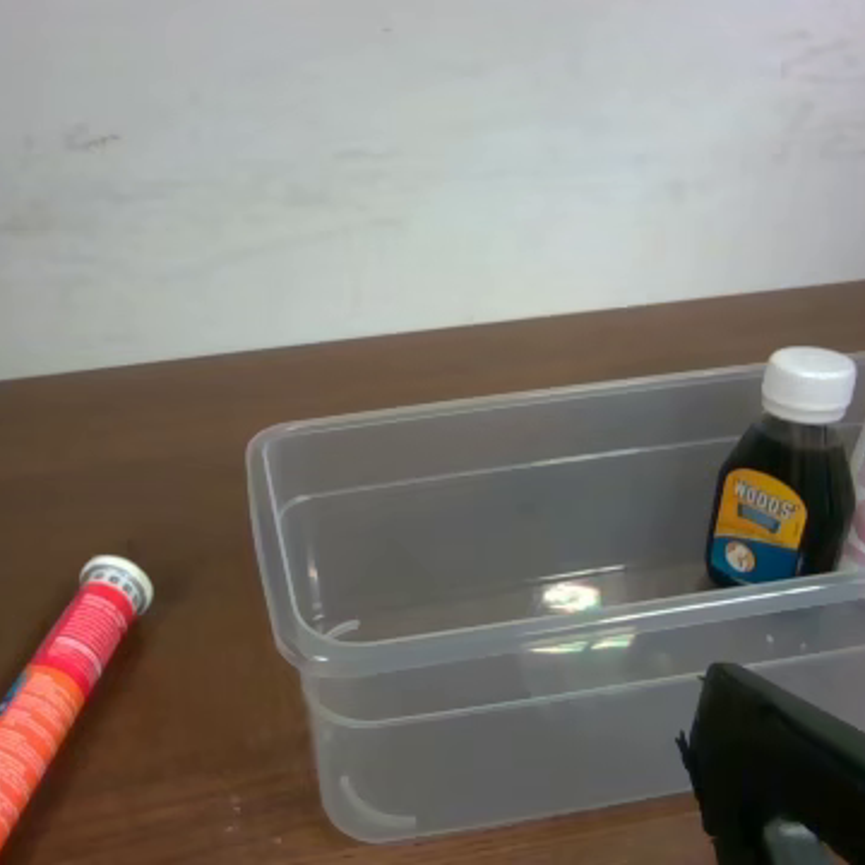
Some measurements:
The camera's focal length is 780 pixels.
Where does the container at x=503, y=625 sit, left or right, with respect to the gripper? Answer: right
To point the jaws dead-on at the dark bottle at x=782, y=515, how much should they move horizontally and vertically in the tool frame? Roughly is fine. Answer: 189mm right, then 97mm down
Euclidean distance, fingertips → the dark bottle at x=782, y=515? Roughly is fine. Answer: approx. 293mm
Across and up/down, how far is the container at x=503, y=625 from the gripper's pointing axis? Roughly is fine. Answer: 50mm right, then 68mm down
